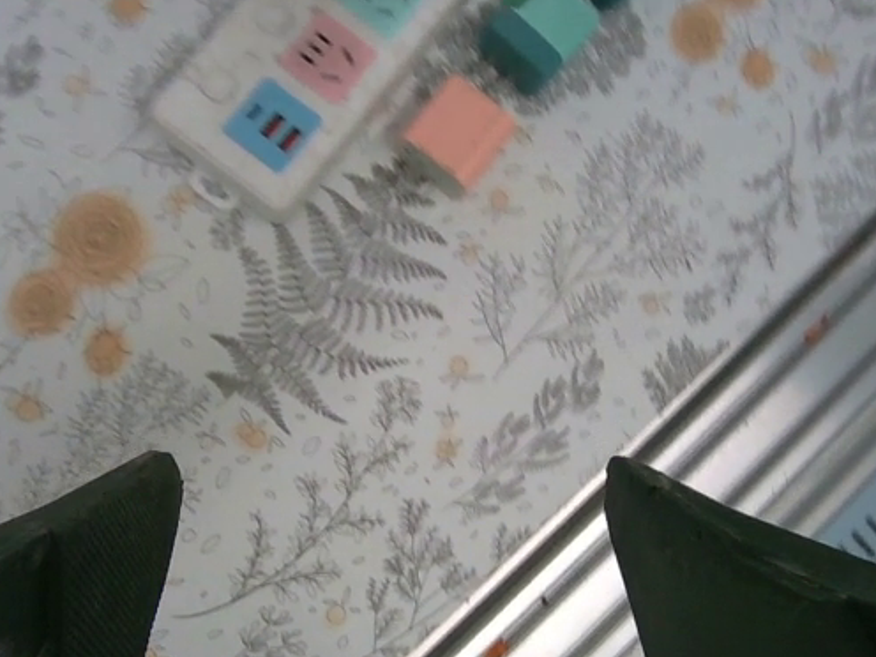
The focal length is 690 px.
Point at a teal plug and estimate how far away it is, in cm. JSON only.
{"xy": [528, 43], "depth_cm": 33.6}
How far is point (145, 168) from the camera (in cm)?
34.2
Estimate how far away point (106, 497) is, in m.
0.11
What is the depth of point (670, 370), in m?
0.36
